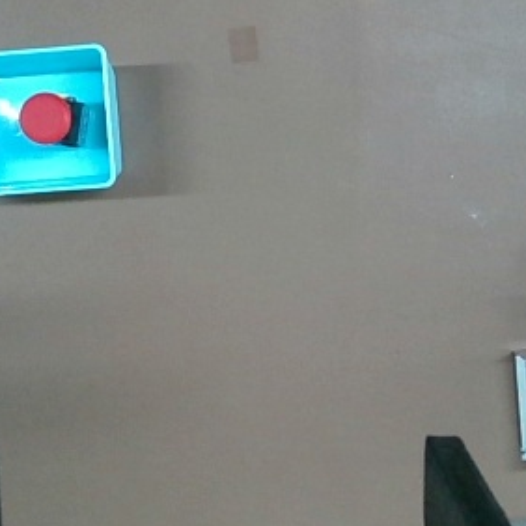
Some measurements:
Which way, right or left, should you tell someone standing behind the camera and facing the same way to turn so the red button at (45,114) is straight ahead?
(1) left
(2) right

1

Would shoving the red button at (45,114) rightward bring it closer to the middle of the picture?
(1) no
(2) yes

2

